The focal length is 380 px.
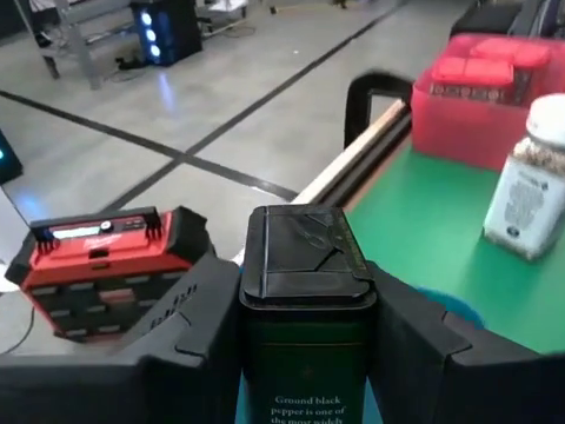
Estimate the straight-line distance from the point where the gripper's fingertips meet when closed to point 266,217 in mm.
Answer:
21

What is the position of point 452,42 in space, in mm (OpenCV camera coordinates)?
(199, -198, 458)

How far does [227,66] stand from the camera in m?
2.986

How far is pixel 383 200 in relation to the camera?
355 mm

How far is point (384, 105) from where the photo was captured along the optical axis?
0.505 metres

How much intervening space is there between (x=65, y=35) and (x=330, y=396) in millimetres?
3586

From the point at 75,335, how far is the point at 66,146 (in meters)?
1.459

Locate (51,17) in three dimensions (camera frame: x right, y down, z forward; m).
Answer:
(-1.890, -1.591, 2.996)

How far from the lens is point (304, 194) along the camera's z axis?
1.196 ft

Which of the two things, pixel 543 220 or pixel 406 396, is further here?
pixel 543 220

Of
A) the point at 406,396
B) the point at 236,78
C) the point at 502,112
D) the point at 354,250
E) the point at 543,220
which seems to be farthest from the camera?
the point at 236,78

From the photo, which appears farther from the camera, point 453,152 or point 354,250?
point 453,152

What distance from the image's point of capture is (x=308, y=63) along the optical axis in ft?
9.487

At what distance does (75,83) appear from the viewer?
2.985 meters

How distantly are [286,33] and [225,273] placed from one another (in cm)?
376.3

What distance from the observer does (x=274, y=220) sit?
0.374 ft

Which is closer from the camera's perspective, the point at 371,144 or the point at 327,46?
the point at 371,144

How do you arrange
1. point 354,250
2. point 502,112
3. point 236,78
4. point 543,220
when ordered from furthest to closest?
1. point 236,78
2. point 502,112
3. point 543,220
4. point 354,250

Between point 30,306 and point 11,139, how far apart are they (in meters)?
1.542

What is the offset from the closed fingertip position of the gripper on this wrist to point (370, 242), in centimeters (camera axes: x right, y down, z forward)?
(6.8, 0.5, 20.9)

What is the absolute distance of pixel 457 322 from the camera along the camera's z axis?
71mm

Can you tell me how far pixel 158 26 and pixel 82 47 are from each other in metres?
0.588

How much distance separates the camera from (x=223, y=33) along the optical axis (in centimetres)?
364.6

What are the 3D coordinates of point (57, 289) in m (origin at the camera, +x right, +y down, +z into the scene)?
(-0.620, 0.212, 1.006)

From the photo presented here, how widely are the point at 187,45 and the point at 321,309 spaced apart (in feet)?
11.465

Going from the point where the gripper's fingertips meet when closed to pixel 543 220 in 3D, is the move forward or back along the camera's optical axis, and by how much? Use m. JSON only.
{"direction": "forward", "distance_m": 0.155}

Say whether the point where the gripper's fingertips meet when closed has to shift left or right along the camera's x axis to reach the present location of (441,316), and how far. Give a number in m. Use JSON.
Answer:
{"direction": "right", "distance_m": 0.026}
